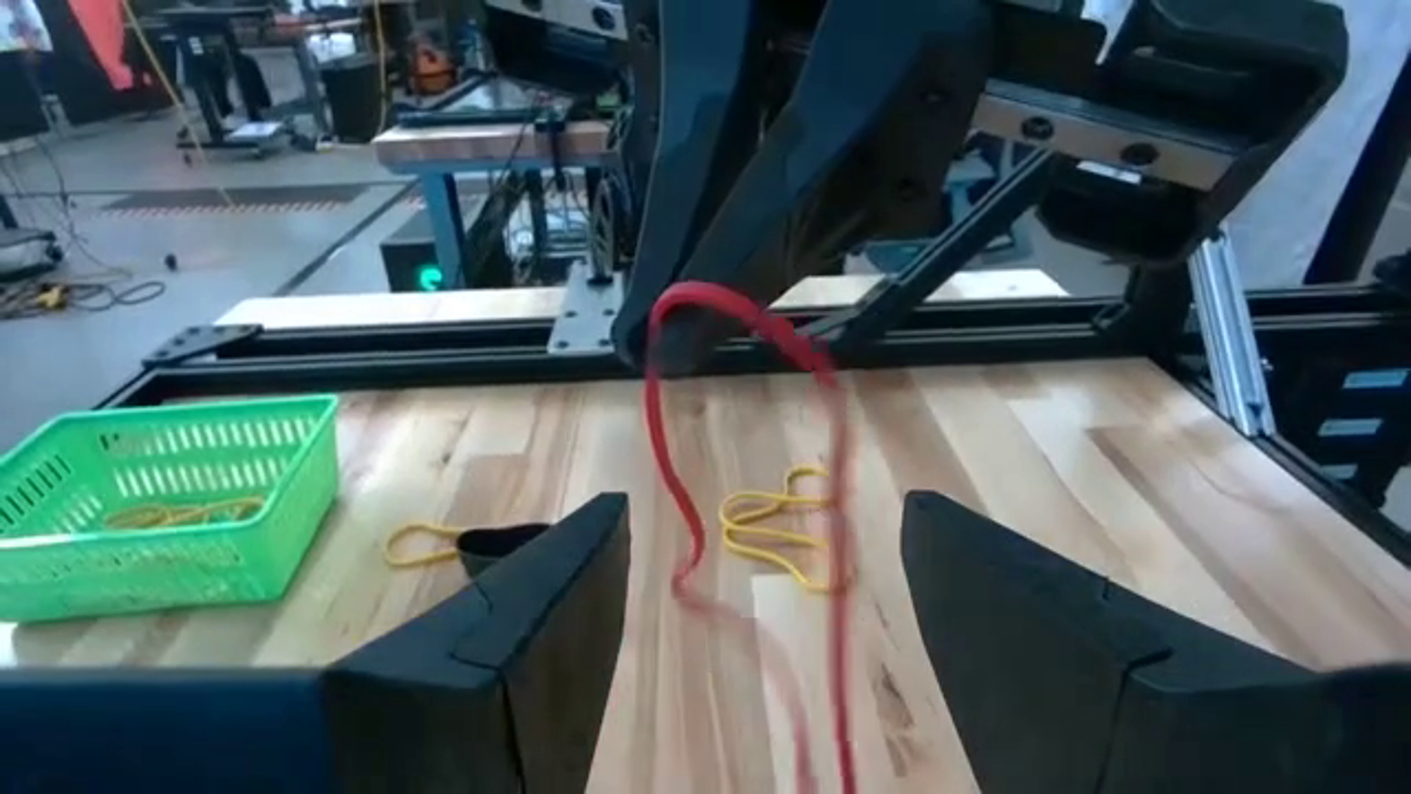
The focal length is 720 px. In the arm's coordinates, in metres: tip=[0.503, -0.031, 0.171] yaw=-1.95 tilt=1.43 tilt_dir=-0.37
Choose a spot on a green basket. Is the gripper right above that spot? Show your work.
Green basket: pixel (111, 462)
Spot straight below the gripper: below the picture
Error right in the picture: about -0.353 m
Error up in the picture: about 0.245 m
Picture right, in the arm's axes = (cos(yaw), sin(yaw)) = (cos(-1.95), sin(-1.95)) = (-0.370, -0.929)
Picture up, in the arm's axes = (-sin(yaw), cos(yaw)) = (0.929, -0.370)
Move = error right * picture right + error up * picture up = -0.353 * (-0.370, -0.929) + 0.245 * (0.929, -0.370) = (0.358, 0.237) m
New position = tip + move = (0.503, -0.031) + (0.358, 0.237) = (0.861, 0.206) m
Length of the move = sqrt(0.358^2 + 0.237^2) = 0.429 m
Lined up (within 0.02 m)? 0.429 >= 0.02, so no
